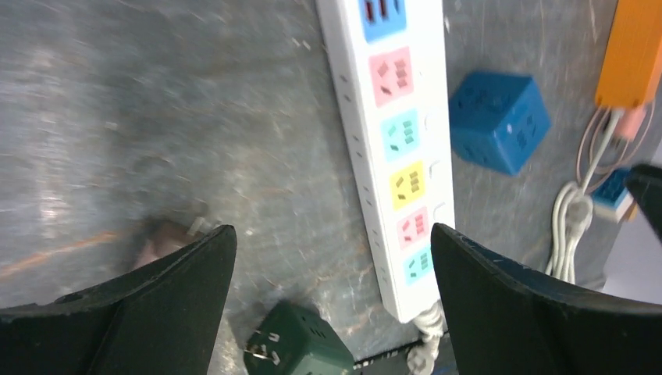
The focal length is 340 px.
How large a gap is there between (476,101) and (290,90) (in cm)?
15.4

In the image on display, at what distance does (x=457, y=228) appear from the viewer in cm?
36.5

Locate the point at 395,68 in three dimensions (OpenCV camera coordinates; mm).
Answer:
(38, -78, 218)

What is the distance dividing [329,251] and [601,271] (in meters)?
0.68

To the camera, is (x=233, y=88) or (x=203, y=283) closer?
(x=203, y=283)

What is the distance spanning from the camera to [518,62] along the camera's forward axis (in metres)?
0.32

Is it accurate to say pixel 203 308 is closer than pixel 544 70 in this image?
Yes

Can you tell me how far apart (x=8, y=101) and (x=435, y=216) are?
28.0 cm

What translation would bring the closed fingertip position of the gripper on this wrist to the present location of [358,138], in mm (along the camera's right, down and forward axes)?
(17, -53, 84)

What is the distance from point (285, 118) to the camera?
224mm

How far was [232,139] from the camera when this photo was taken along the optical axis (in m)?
0.21

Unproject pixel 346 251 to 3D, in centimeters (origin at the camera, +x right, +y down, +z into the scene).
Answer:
(0.8, 5.4, 29.2)

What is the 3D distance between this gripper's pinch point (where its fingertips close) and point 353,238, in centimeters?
14.5

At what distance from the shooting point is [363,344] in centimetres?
34.9

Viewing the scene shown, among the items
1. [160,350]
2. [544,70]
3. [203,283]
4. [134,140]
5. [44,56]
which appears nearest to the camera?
[160,350]

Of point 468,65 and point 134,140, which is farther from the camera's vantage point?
point 468,65

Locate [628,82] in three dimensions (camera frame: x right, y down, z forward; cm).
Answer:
(34.0, -12.3, 38.9)

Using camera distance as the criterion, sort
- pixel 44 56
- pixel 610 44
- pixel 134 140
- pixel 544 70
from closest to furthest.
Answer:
1. pixel 44 56
2. pixel 134 140
3. pixel 544 70
4. pixel 610 44

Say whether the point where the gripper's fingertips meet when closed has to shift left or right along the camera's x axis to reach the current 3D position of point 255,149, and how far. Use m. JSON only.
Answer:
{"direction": "left", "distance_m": 0.051}

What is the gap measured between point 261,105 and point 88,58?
0.09 m

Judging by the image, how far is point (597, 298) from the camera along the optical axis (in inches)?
2.76

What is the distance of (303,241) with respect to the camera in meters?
0.27

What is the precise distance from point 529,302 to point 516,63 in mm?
318

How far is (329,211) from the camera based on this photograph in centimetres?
26.9

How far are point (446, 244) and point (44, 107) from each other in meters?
0.19

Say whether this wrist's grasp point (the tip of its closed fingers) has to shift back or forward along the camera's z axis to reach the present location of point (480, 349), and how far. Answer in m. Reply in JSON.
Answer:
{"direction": "back", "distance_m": 0.050}

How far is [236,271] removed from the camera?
24.4 cm
